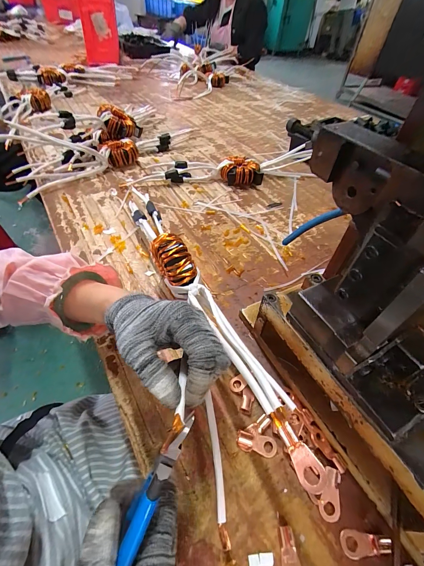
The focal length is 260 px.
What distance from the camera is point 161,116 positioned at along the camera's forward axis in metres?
0.86

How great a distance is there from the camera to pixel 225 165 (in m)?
0.60

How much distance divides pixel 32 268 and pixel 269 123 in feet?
2.84

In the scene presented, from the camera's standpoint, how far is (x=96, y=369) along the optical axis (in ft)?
3.37

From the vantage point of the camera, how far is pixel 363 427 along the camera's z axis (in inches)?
8.95

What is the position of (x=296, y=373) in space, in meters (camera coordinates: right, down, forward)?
(0.101, 0.109, 0.314)

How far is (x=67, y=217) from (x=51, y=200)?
0.226 ft

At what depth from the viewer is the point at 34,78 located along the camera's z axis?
100.6 cm

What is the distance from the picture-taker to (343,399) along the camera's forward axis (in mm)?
239

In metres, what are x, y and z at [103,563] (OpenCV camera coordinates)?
(-0.060, 0.154, 0.144)

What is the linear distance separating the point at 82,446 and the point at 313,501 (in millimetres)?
284

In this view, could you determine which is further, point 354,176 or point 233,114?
point 233,114

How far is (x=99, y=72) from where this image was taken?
1079mm

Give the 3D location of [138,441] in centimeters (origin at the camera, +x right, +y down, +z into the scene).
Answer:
(-7.7, 16.6, 27.4)

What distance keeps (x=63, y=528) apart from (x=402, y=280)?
0.40 meters

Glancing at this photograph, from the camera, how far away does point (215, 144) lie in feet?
2.49

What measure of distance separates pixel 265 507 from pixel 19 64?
1732mm

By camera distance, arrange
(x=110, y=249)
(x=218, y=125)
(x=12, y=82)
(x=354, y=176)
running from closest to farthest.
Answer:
(x=354, y=176)
(x=110, y=249)
(x=218, y=125)
(x=12, y=82)

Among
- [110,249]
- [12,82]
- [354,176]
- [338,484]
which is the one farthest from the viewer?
[12,82]

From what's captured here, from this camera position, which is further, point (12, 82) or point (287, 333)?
point (12, 82)

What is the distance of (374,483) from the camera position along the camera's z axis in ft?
0.81

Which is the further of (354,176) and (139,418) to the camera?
(139,418)

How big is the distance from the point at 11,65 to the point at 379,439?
1.79m
